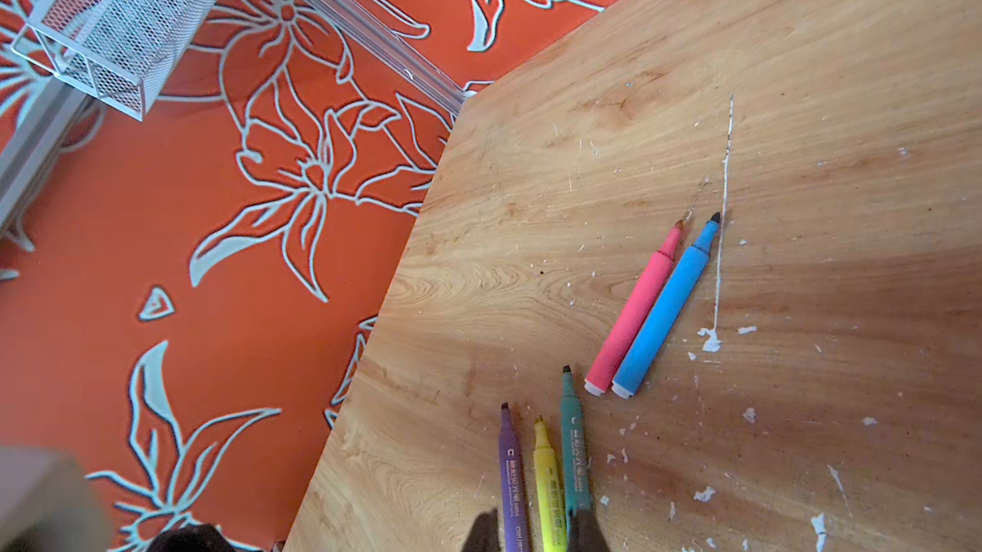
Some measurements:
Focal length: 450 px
Would a rightward sideways sweep of the gripper, in the camera's view, be the direction that could clip the pink pen at pixel (658, 270)? yes
Swiping the pink pen at pixel (658, 270) toward the gripper: right or left, from the camera's view? left
If y increases upward from the bottom of the image, is the y of the yellow plastic pen at pixel (543, 455) minus the y of the pink pen at pixel (658, 270) positive or negative? negative
